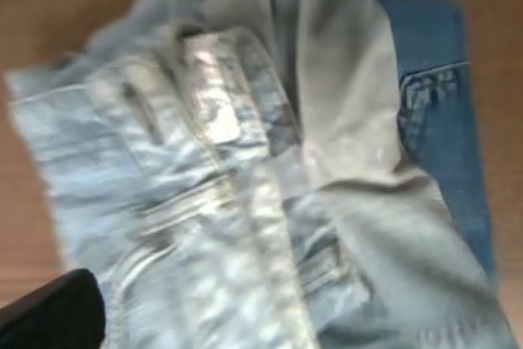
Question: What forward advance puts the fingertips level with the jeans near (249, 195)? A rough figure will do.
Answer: 0.11 metres

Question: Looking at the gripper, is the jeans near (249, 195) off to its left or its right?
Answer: Left

